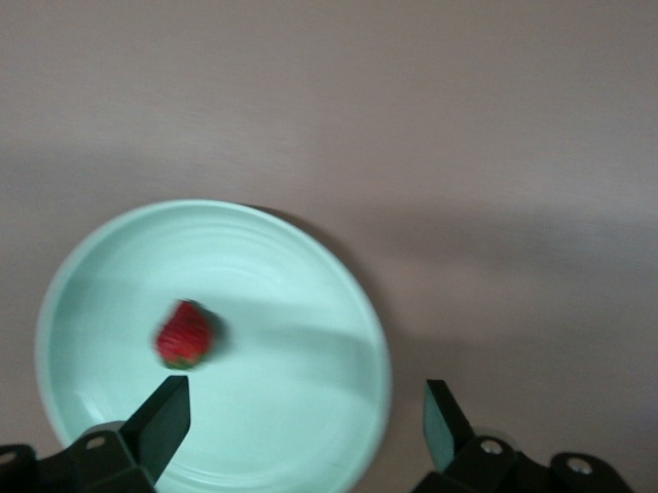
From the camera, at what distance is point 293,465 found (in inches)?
9.33

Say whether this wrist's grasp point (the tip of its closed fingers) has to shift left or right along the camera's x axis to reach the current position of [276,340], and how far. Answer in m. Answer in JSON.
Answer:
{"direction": "left", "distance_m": 0.023}

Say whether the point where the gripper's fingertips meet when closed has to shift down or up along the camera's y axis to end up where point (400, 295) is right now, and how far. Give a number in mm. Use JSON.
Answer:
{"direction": "up", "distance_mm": 37}

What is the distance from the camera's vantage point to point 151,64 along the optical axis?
22.3 centimetres

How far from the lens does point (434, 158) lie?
218mm

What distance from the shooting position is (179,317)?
0.741ft

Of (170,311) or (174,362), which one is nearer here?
(174,362)

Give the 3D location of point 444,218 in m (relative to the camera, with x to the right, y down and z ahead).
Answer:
(0.063, -0.018, 0.222)

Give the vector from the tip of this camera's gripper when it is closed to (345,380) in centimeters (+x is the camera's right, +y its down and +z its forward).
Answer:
(1.8, 1.3, 6.7)

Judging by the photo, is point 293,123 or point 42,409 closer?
point 293,123

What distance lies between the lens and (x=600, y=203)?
21.5cm

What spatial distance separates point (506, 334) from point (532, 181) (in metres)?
0.088

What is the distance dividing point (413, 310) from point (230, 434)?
0.136 meters

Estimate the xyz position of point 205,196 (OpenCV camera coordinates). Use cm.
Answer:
(-7.4, -3.2, 23.2)

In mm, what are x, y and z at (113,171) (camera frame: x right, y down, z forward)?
(-129, -47, 234)

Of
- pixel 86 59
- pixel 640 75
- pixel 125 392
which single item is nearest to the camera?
pixel 640 75

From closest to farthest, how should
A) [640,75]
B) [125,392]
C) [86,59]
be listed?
1. [640,75]
2. [86,59]
3. [125,392]

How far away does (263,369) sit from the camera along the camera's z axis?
9.40 inches

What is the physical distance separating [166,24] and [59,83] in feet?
0.239

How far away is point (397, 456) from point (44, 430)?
233 mm

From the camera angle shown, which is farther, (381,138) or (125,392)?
(125,392)

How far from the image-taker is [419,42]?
0.211m

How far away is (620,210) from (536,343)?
86mm

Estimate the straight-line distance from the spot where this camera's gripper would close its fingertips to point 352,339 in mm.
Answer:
65

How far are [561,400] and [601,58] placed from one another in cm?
19.0

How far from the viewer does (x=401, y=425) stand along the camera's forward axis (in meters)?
0.242

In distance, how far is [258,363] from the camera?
0.783ft
